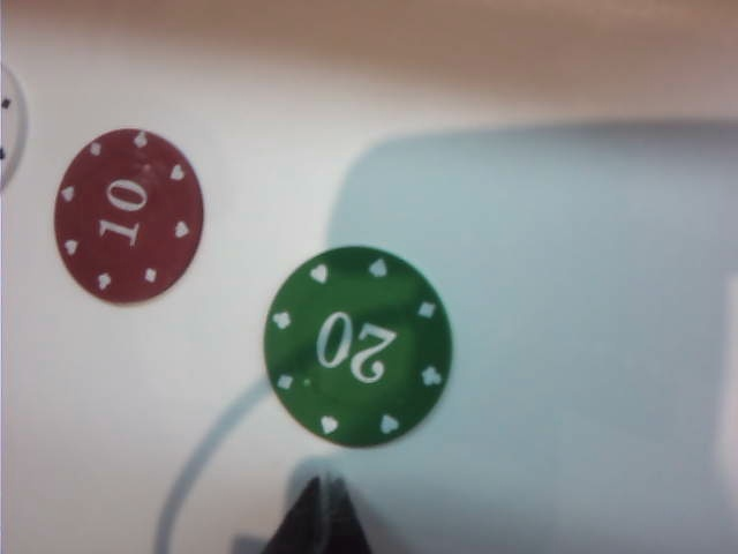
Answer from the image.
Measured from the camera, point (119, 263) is 118 mm away.
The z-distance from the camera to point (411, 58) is 101 mm.
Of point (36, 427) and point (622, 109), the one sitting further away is point (36, 427).
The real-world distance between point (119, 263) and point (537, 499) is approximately 100 mm.
